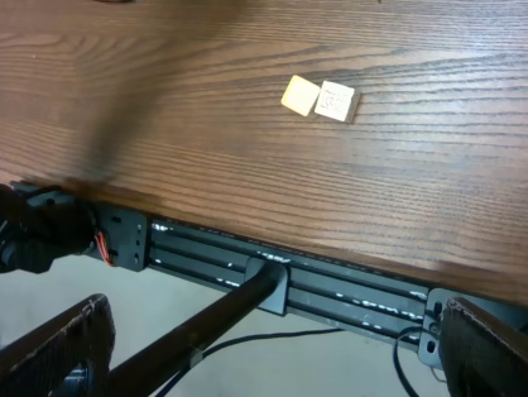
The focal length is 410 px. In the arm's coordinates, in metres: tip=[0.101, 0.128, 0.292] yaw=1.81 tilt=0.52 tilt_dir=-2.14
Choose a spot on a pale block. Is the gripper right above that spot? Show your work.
Pale block: pixel (337, 100)
Spot straight below the gripper: (397, 187)
Error right in the image ≈ -0.051 m
Error up in the image ≈ 0.079 m
Image right, in the arm's axes = (cos(yaw), sin(yaw)) = (cos(1.81), sin(1.81)) = (-0.237, 0.972)
Image up, in the arm's axes = (-sin(yaw), cos(yaw)) = (-0.972, -0.237)
Move = error right × image right + error up × image up = -0.051 × (-0.237, 0.972) + 0.079 × (-0.972, -0.237) = (-0.065, -0.068) m
Goal = tip + move = (0.101, 0.128) + (-0.065, -0.068) = (0.036, 0.060) m
Length of the move = √((-0.065)² + (-0.068)²) = 0.094 m
Lined up (within 0.02 m)? 0.094 ≥ 0.02, so no
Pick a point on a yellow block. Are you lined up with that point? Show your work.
Yellow block: pixel (301, 92)
Spot straight below the gripper: (397, 187)
Error right in the image ≈ -0.086 m
Error up in the image ≈ 0.088 m
Image right, in the arm's axes = (cos(yaw), sin(yaw)) = (cos(1.81), sin(1.81)) = (-0.237, 0.972)
Image up, in the arm's axes = (-sin(yaw), cos(yaw)) = (-0.972, -0.237)
Move = error right × image right + error up × image up = -0.086 × (-0.237, 0.972) + 0.088 × (-0.972, -0.237) = (-0.065, -0.104) m
Goal = tip + move = (0.101, 0.128) + (-0.065, -0.104) = (0.036, 0.024) m
Length of the move = √((-0.065)² + (-0.104)²) = 0.123 m
Lined up (within 0.02 m)? 0.123 ≥ 0.02, so no
